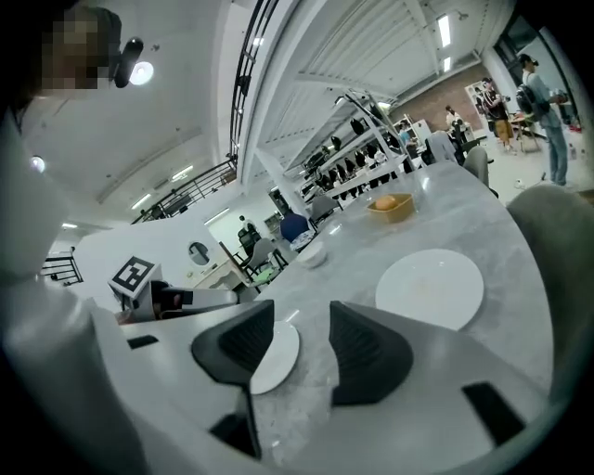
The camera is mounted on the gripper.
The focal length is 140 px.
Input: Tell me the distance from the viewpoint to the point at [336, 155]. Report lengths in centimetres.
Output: 153.9 cm
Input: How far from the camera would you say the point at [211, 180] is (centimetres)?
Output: 398.0 cm
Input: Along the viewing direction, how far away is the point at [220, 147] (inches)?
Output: 148.2 in
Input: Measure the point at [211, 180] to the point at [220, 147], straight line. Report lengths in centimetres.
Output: 111.6 cm
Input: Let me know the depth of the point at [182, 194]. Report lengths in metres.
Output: 3.518 m
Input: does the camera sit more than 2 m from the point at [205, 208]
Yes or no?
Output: Yes
